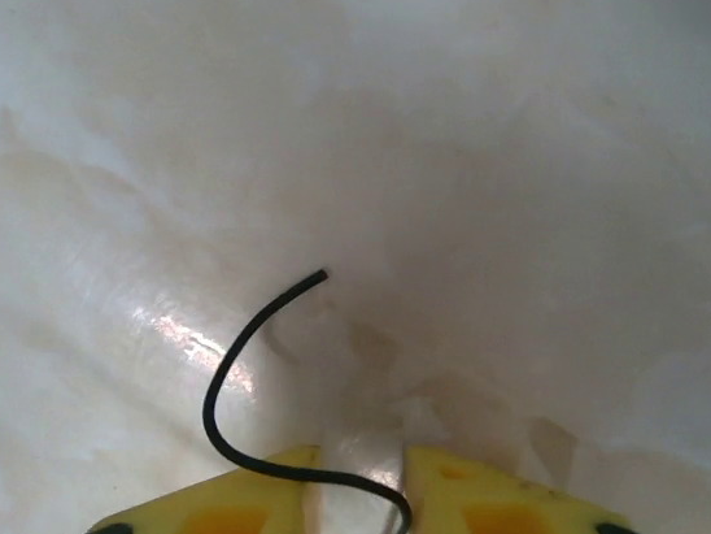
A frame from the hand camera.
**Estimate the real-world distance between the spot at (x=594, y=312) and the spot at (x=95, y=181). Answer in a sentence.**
Between the spot at (x=594, y=312) and the spot at (x=95, y=181), the distance is 87 millimetres.

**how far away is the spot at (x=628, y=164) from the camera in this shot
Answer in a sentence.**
The estimated depth of the spot at (x=628, y=164) from the camera is 78 millimetres.

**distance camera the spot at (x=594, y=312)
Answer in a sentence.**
Looking through the camera, the spot at (x=594, y=312) is about 83 millimetres away.

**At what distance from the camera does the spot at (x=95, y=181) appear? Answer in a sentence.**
The distance between the camera and the spot at (x=95, y=181) comes out to 88 millimetres.

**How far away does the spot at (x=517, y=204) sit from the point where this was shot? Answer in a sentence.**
Looking through the camera, the spot at (x=517, y=204) is about 81 millimetres away.

